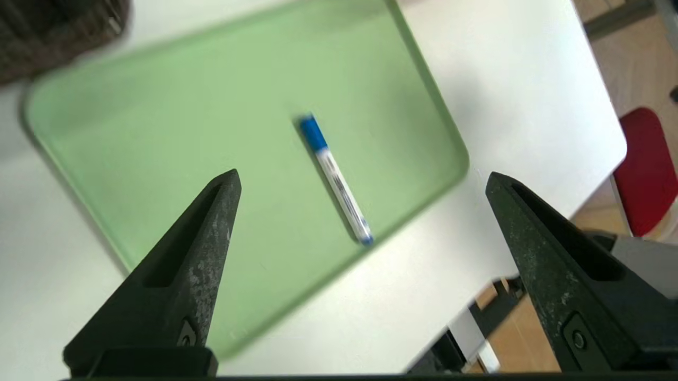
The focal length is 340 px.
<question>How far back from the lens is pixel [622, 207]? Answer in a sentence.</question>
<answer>From the viewpoint of this photo, pixel [622, 207] is 1.182 m away.</answer>
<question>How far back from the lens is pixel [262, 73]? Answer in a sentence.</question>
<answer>From the viewpoint of this photo, pixel [262, 73] is 0.338 m away.</answer>
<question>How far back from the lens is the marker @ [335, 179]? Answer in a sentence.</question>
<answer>From the viewpoint of this photo, the marker @ [335, 179] is 0.346 m away.</answer>
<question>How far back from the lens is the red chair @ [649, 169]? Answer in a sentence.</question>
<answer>From the viewpoint of this photo, the red chair @ [649, 169] is 1.261 m away.</answer>
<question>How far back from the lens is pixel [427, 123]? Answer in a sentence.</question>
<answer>From the viewpoint of this photo, pixel [427, 123] is 0.423 m away.</answer>
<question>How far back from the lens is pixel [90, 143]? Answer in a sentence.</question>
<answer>From the viewpoint of this photo, pixel [90, 143] is 0.270 m away.</answer>
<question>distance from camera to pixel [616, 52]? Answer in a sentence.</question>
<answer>The estimated depth of pixel [616, 52] from the camera is 2.060 m.</answer>
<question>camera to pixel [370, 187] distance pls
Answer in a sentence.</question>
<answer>Pixel [370, 187] lies at roughly 0.380 m from the camera.</answer>
